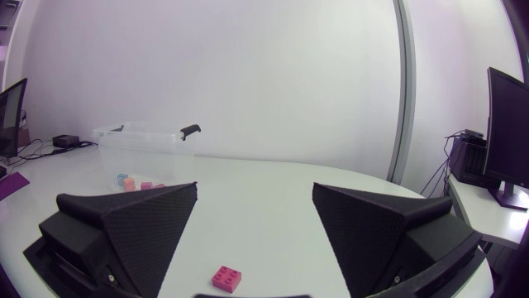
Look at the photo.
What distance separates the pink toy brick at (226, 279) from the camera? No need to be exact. 21 cm
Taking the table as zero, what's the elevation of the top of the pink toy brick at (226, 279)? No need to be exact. 2 cm
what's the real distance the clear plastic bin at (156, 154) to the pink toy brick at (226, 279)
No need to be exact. 29 cm
